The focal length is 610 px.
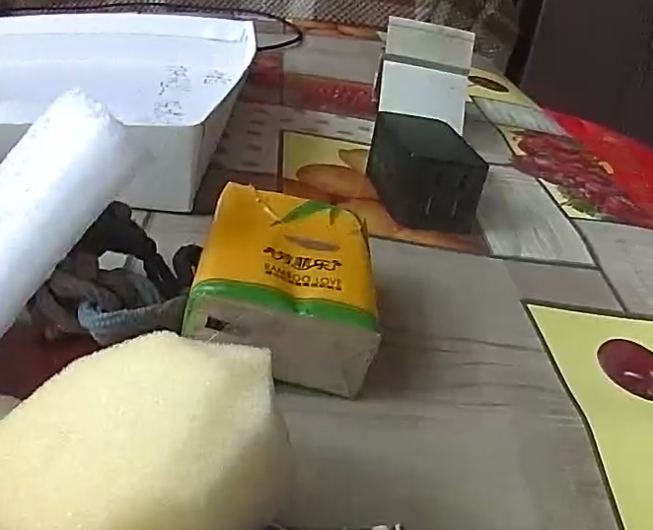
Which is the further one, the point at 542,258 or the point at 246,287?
the point at 542,258

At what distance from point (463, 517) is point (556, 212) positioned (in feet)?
0.73

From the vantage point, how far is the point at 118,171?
6.05 inches

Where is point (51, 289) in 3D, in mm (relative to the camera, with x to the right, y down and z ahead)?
(-77, 4, 162)

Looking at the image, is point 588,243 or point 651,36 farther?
point 651,36

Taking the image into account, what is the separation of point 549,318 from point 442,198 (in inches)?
2.95

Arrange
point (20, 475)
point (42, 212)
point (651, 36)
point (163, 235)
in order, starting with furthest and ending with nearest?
point (651, 36) > point (163, 235) > point (42, 212) > point (20, 475)

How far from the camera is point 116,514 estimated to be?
0.09m

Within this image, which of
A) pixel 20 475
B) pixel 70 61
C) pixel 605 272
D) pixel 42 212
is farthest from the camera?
pixel 70 61

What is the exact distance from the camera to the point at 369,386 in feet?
0.59

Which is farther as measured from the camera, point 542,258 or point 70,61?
point 70,61

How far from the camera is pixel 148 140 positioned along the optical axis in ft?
0.77

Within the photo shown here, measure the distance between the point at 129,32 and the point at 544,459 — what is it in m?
0.41

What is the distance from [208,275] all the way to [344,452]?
0.06m

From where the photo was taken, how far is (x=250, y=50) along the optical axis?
1.186 feet

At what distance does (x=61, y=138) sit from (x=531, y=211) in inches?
9.60

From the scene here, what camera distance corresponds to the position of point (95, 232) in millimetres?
177

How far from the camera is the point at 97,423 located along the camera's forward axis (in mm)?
96

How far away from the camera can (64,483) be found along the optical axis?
0.290 feet

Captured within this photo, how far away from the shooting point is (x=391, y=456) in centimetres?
15.8

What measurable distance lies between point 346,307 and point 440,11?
2.152 feet

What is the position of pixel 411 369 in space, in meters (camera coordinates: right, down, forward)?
(0.027, 0.033, 0.192)

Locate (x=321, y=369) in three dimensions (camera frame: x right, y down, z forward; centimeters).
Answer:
(-0.1, 2.9, 16.8)
